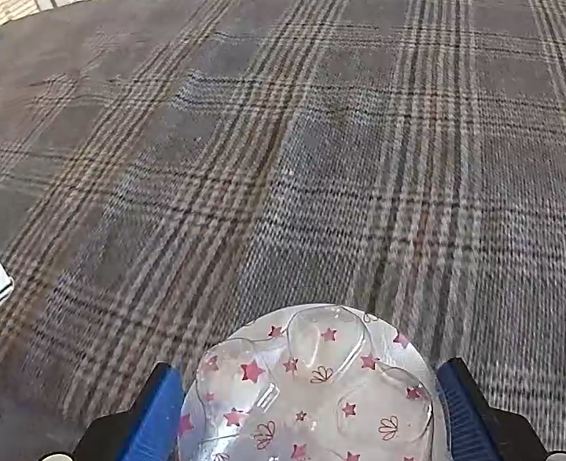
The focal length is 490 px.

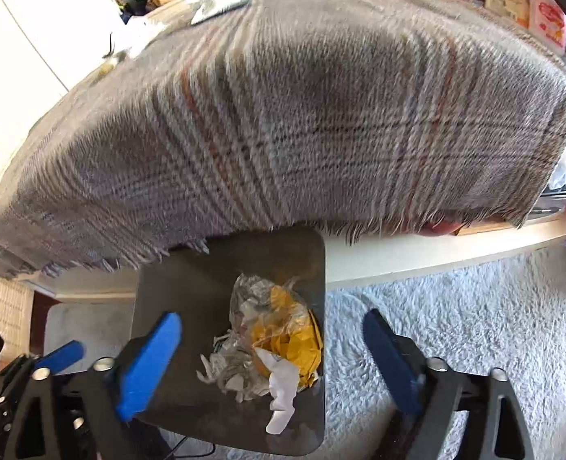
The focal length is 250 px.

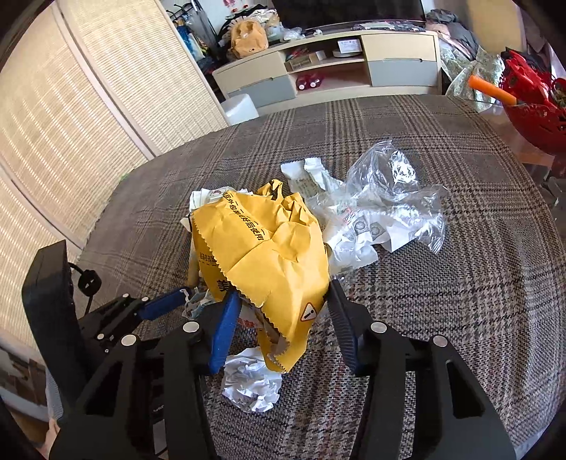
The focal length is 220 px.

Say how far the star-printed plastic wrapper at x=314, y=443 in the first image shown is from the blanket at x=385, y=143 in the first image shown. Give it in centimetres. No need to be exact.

Around 22 centimeters.

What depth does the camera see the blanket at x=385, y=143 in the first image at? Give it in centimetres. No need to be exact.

Around 30 centimeters.

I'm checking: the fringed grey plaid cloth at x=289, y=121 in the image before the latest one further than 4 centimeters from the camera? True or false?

True.

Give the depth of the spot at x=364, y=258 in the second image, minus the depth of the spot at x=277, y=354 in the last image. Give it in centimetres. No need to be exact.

27 centimeters.

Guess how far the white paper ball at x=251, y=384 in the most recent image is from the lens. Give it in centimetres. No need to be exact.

Around 12 centimeters.

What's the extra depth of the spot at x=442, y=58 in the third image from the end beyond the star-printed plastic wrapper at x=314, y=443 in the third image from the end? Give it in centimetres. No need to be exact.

Around 25 centimeters.

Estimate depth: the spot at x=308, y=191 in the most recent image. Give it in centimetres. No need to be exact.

Around 20 centimeters.

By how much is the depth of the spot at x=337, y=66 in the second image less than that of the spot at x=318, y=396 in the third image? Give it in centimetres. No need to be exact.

3 centimeters.

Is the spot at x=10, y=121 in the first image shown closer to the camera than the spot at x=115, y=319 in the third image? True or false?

False.

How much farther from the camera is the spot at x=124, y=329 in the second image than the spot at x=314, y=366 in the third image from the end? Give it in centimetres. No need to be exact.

33 centimeters.

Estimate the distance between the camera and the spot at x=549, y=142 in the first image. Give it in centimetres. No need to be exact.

Around 28 centimeters.

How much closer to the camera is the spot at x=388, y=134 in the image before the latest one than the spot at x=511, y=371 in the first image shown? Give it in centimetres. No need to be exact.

7 centimeters.

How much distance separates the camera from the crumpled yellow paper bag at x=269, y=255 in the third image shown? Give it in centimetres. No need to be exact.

Around 10 centimeters.

